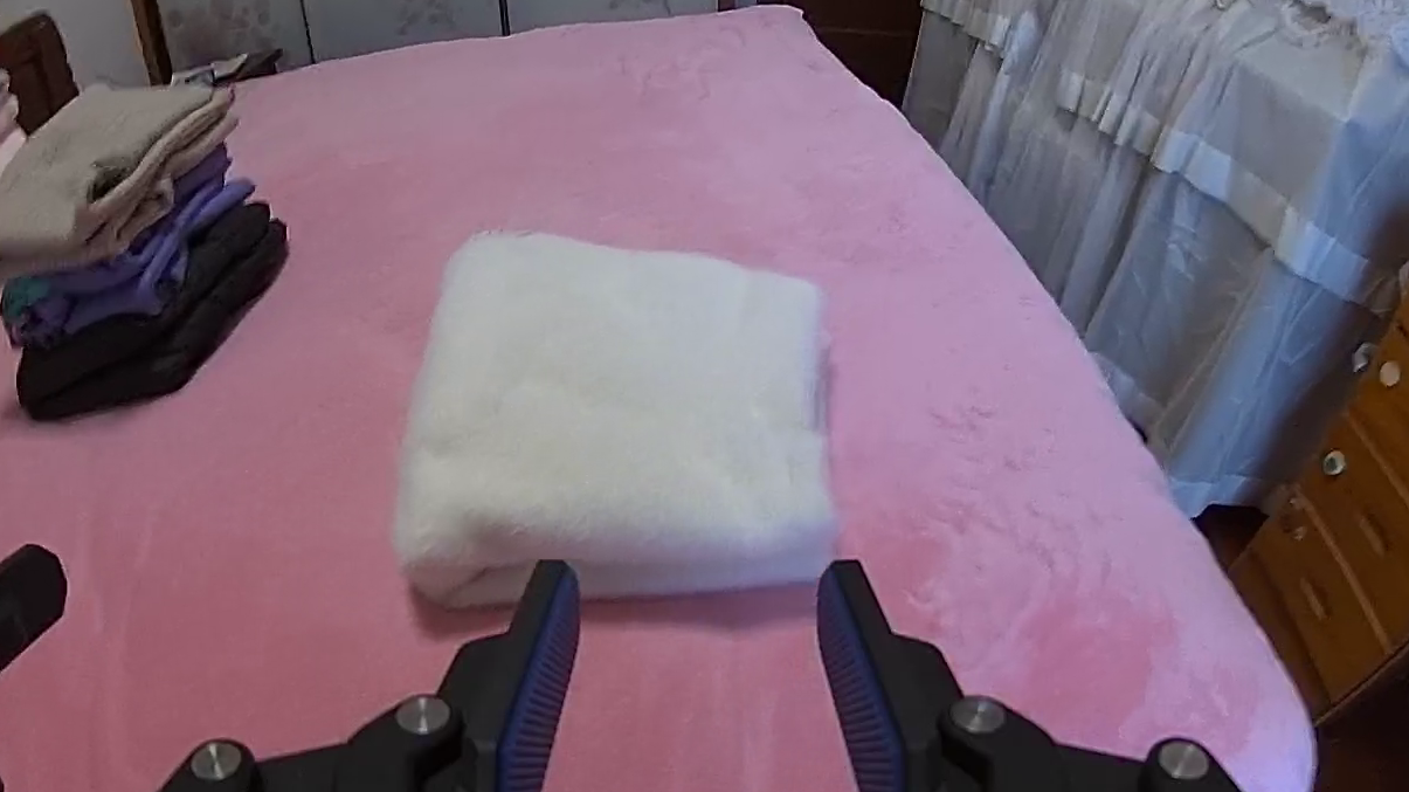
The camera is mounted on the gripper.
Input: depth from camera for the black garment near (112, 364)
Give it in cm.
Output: Roughly 53.0 cm.
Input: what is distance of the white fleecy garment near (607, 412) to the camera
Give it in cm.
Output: Looks like 43.1 cm.
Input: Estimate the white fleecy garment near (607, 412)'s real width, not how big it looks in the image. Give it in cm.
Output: Best guess: 26.3 cm.
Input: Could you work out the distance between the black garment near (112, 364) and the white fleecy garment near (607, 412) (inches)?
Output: Best guess: 20.9 in.
